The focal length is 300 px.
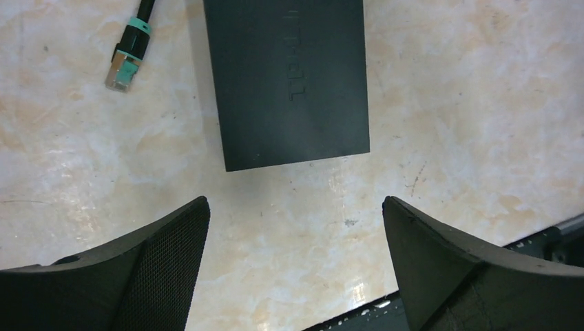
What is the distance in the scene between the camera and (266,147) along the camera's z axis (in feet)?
0.616

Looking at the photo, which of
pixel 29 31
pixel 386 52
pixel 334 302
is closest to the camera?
pixel 29 31

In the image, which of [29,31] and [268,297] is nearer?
[29,31]

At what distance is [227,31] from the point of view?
0.171 meters

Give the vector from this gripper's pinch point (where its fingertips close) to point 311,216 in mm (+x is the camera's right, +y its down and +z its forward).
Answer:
(11, 20, 82)

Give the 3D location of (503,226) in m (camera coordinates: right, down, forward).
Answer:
(0.201, 0.059, 0.287)

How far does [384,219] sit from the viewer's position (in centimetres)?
14.7

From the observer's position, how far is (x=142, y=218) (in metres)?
0.199

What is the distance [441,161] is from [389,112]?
0.068 meters

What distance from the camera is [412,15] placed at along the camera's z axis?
22.7 centimetres

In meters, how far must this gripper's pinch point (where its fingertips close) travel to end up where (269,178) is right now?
0.072

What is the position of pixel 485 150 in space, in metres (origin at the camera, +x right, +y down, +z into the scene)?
(0.170, -0.013, 0.266)

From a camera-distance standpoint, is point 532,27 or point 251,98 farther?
point 532,27

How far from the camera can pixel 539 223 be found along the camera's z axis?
11.79 inches

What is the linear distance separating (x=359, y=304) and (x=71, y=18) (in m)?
0.289

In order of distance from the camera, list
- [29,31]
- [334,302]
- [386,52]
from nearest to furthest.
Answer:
[29,31], [386,52], [334,302]

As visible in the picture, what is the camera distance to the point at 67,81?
175mm

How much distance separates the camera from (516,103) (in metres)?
0.267

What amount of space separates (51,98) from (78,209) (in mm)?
70

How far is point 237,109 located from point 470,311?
0.489 feet

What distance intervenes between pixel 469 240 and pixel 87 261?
10.5 cm

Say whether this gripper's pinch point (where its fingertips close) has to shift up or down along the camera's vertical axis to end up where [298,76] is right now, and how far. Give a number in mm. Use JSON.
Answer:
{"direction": "up", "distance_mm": 75}

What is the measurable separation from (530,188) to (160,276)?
1.099 ft

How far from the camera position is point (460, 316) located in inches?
3.15

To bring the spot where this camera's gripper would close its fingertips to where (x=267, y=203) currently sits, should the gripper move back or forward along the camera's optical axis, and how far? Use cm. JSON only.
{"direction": "forward", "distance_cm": 7.1}

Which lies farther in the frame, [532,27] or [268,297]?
[532,27]

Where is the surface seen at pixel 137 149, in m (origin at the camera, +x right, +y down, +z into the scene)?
(-0.103, -0.010, 0.192)
